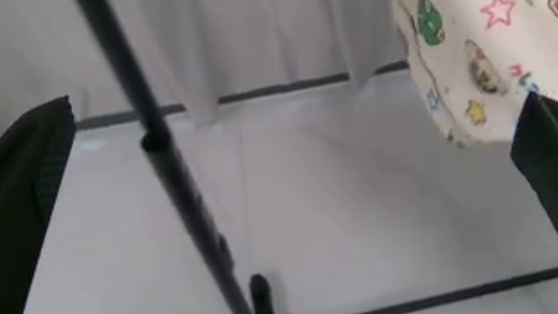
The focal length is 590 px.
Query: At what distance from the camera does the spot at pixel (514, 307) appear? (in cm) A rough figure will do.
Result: About 108 cm
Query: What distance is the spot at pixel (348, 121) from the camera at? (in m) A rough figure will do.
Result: About 1.36 m
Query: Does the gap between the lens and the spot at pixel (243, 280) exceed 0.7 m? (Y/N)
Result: Y
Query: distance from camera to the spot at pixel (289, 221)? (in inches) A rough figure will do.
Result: About 49 in
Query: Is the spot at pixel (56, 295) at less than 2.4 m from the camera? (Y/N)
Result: Y
